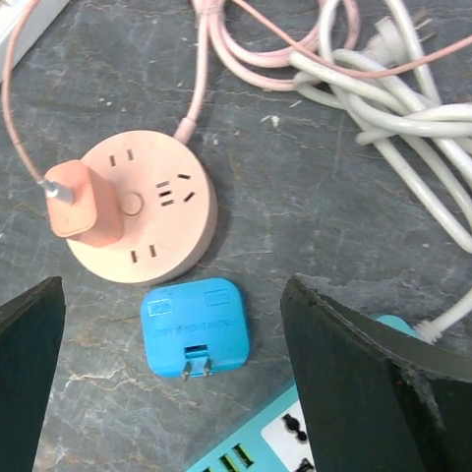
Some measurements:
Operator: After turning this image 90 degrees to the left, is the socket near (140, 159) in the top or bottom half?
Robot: bottom
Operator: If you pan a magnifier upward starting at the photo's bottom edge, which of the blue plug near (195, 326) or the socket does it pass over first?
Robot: the blue plug
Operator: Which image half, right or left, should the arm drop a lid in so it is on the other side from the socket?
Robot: right
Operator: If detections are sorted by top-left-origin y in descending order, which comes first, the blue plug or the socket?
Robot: the blue plug
